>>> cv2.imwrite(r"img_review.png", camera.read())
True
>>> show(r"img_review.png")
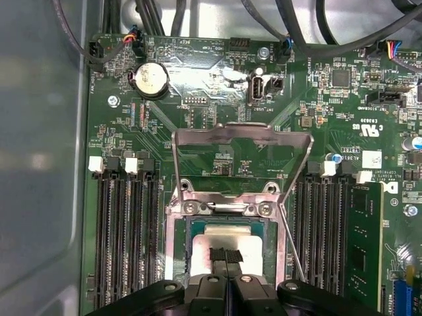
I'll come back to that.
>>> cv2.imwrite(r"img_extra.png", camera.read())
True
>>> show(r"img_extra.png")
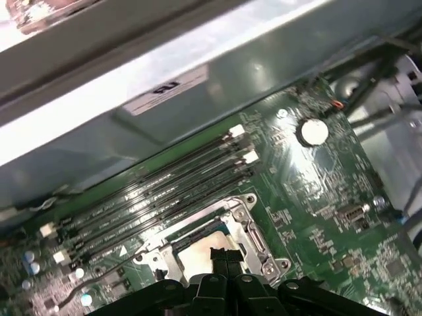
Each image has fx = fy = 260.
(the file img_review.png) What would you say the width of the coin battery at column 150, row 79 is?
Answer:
1.0 inches
